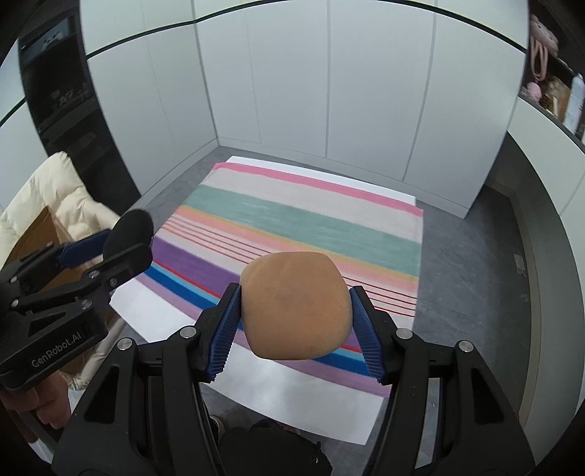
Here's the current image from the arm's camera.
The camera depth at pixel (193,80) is 1.159 meters.
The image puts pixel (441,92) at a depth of 0.690 meters.
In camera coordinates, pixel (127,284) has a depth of 0.381 meters.
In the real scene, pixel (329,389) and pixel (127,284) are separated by 0.443 meters, point to point.
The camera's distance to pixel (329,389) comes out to 0.265 meters.
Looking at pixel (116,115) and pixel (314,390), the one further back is pixel (116,115).
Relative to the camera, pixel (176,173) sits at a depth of 1.386 meters.
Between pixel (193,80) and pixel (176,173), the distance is 0.668 meters.
